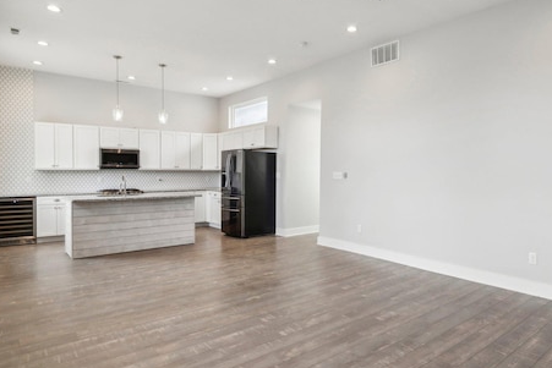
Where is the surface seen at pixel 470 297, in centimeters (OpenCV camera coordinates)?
(196, 114, 343)

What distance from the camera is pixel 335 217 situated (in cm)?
593

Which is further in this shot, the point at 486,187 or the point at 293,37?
the point at 293,37

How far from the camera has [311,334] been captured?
2.78 m

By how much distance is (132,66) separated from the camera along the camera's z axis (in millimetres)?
6782

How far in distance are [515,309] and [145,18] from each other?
5.19m

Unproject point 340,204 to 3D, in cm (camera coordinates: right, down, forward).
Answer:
(109, 34, 584)

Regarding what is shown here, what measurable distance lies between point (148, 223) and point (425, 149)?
4.36 m

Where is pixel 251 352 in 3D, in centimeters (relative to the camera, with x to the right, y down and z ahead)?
(-15, 116, 255)

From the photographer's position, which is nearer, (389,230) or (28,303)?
(28,303)

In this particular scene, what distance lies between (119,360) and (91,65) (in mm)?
5810

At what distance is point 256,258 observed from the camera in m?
5.30

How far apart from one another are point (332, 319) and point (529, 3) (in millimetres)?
3773

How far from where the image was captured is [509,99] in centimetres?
363

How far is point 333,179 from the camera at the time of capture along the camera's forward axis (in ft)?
19.6

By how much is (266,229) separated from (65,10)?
180 inches

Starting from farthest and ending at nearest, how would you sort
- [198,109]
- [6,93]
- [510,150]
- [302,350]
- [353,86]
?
[198,109], [6,93], [353,86], [510,150], [302,350]

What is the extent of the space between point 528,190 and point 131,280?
447cm

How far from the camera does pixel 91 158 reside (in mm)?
7530

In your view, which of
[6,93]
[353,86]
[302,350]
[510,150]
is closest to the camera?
[302,350]

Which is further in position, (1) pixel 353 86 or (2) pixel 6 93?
(2) pixel 6 93

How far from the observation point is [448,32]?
13.8 ft

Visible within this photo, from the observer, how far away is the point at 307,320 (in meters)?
3.03
